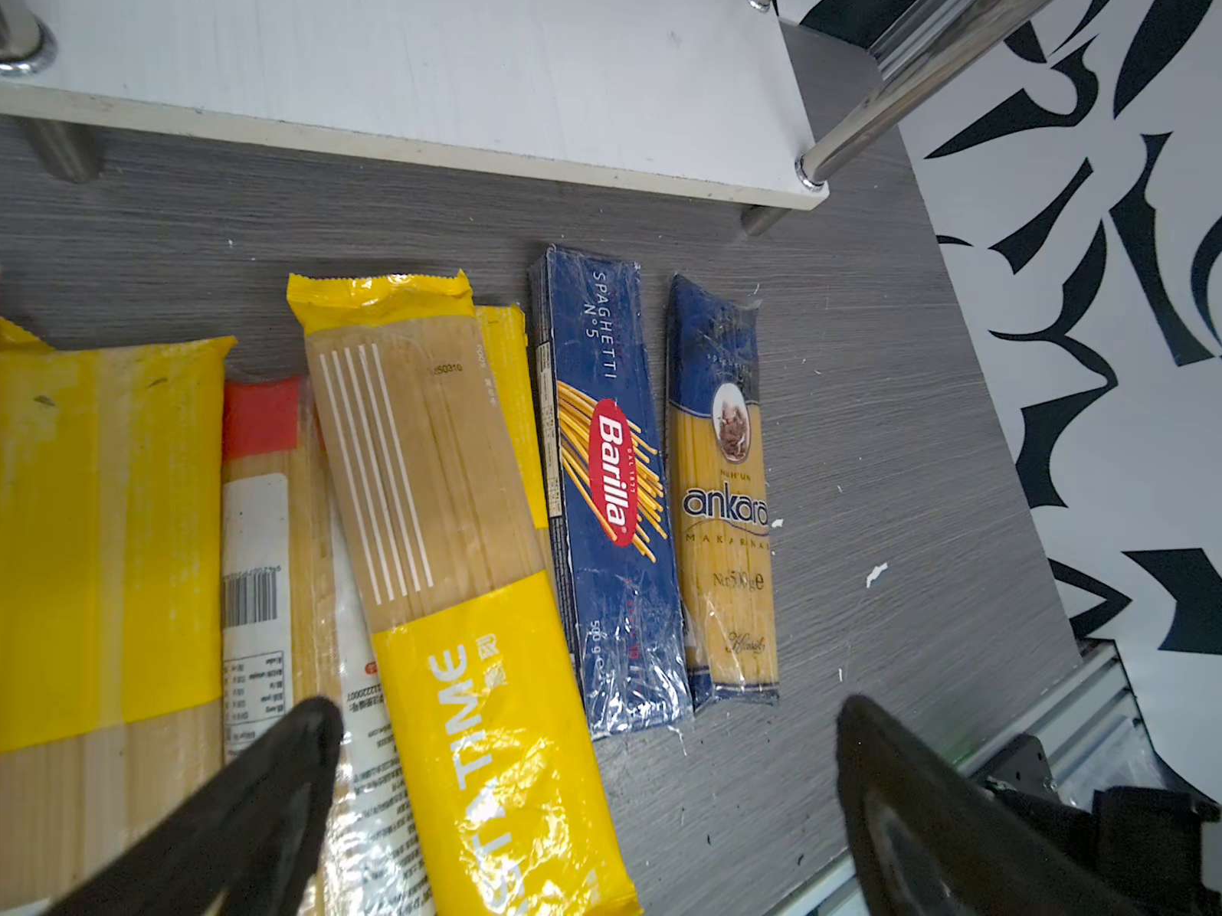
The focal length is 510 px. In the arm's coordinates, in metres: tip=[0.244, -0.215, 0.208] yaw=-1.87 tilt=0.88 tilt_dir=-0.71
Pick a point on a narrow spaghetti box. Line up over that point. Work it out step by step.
Narrow spaghetti box: at (594, 390)
Going straight down, the gripper lands at: (420, 670)
Gap right in the image ≈ 0.091 m
Gap up in the image ≈ 0.142 m
Image right, in the arm's axes = (cos(yaw), sin(yaw)) = (cos(-1.87), sin(-1.87)) = (-0.295, -0.956)
Image up, in the arm's axes = (-sin(yaw), cos(yaw)) = (0.956, -0.295)
Move = gap right × image right + gap up × image up = 0.091 × (-0.295, -0.956) + 0.142 × (0.956, -0.295) = (0.109, -0.129) m
Target = tip + move = (0.244, -0.215) + (0.109, -0.129) = (0.353, -0.344) m
Length of the move = √(0.109² + (-0.129)²) = 0.169 m
Lined up before the move (within 0.02 m)? 0.169 ≥ 0.02, so no
